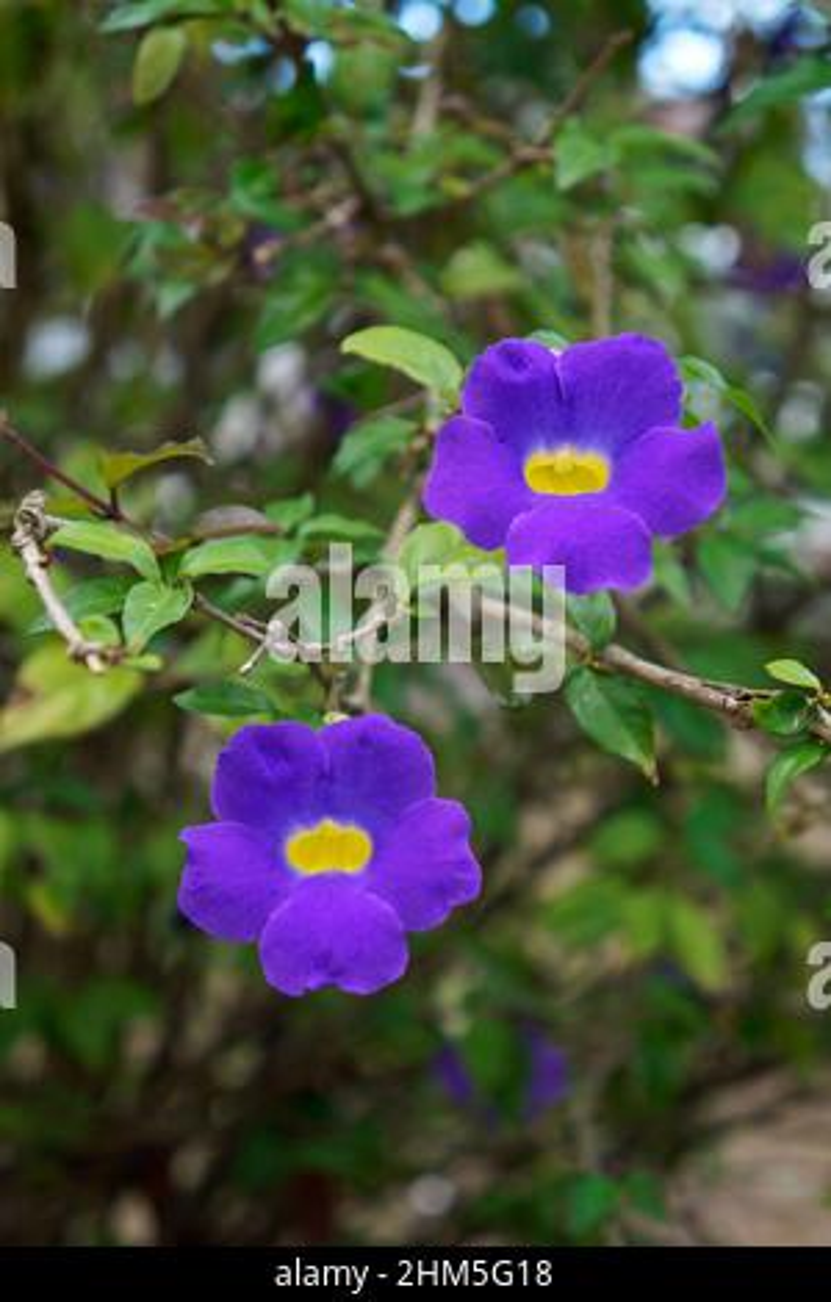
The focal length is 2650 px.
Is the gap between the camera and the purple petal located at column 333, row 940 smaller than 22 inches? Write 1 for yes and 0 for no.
1
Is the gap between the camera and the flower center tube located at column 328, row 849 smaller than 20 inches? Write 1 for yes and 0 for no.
1
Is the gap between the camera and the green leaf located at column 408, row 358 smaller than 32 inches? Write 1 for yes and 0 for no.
1
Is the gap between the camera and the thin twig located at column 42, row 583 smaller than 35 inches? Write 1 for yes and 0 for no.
1
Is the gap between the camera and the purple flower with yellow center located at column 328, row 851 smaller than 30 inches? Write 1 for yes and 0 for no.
1
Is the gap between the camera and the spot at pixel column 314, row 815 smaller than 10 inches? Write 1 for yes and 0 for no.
0
